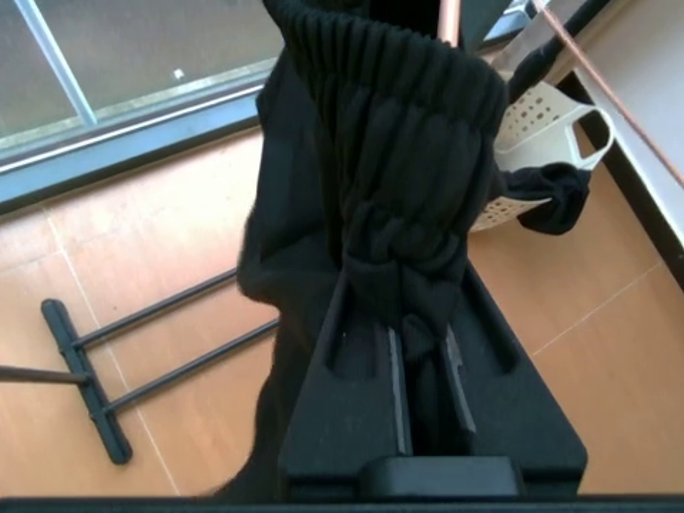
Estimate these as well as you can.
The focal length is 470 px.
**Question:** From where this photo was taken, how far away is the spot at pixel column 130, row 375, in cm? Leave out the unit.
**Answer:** 107.3

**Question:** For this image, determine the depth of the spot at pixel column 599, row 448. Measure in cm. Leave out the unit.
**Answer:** 131.9

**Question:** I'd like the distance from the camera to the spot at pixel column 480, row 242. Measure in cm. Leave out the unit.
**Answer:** 143.2

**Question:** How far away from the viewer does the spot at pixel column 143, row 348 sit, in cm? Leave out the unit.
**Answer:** 109.5

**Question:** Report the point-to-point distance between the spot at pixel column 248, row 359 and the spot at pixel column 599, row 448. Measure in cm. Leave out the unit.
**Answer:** 105.3

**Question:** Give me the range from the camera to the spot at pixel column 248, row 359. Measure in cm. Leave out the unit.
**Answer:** 114.8

